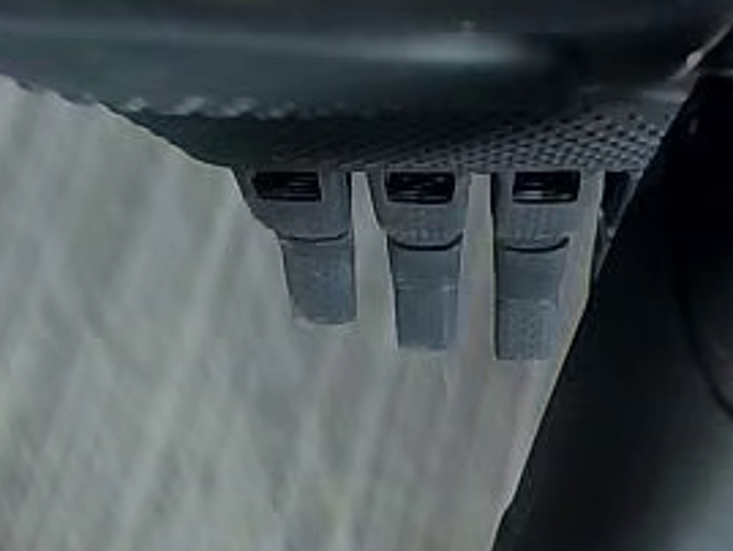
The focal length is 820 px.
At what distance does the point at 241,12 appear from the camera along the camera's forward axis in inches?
2.13

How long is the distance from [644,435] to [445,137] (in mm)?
49

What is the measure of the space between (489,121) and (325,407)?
57.5 centimetres

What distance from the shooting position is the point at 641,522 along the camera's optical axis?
6.0cm

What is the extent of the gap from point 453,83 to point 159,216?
58.8 centimetres

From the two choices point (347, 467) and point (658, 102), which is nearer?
point (658, 102)

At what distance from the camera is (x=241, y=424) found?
0.62 m

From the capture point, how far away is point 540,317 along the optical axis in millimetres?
185

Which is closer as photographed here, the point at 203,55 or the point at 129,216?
the point at 203,55

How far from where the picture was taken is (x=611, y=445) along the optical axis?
0.204 feet

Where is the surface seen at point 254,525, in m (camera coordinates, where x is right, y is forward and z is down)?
(-0.080, 0.613, 0.184)

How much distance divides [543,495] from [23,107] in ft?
1.99

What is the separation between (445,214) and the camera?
159 millimetres

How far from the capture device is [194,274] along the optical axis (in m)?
0.63

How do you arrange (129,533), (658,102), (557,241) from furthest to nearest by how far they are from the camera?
1. (129,533)
2. (557,241)
3. (658,102)

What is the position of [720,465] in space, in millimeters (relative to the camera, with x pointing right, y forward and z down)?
(25, 55, 14)

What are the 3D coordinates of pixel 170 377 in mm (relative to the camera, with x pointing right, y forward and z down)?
(-137, 612, 74)

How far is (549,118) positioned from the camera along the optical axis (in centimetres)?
8.7

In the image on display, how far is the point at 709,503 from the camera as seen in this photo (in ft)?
0.18

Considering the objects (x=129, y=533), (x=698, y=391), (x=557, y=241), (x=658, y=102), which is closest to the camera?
(x=698, y=391)

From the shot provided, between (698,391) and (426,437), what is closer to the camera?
(698,391)
